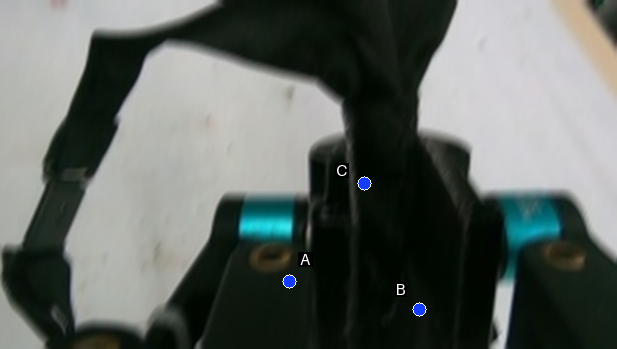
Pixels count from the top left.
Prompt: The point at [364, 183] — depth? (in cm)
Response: roughly 9.8 cm

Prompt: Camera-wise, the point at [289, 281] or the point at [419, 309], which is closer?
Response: the point at [289, 281]

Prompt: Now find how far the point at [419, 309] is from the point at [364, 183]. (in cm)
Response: roughly 2.6 cm

